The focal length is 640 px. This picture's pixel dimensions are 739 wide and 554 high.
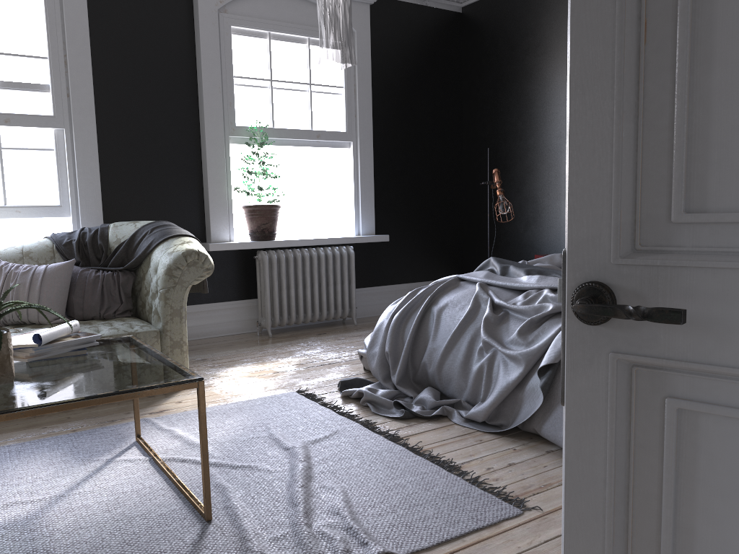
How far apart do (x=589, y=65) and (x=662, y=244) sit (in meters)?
0.33

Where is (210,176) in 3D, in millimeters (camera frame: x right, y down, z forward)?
(-1469, -1047, 5907)

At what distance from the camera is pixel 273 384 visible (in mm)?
4387

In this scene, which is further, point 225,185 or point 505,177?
point 505,177

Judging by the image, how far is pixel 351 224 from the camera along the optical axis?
6.91m

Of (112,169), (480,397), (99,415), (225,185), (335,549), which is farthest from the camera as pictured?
(225,185)

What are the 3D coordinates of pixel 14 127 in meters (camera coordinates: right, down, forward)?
(-2.82, -1.29, 5.08)

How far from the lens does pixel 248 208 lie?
238 inches

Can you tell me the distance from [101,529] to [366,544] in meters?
1.01

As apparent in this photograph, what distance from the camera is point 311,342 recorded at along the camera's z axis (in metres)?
5.81

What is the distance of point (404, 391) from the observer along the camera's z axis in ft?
12.6

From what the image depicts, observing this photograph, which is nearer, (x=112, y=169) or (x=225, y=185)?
(x=112, y=169)

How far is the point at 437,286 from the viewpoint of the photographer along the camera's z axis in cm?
433

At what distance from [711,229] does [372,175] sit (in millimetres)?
5988

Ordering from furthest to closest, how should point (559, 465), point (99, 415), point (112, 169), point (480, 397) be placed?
point (112, 169) → point (99, 415) → point (480, 397) → point (559, 465)

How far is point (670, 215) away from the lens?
106cm

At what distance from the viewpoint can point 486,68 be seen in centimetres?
727

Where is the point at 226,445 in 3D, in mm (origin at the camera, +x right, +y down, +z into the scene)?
(-724, 787, 3236)

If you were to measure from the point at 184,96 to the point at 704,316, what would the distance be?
5617 millimetres

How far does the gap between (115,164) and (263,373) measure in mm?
2388

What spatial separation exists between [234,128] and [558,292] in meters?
5.32

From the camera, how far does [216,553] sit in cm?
220
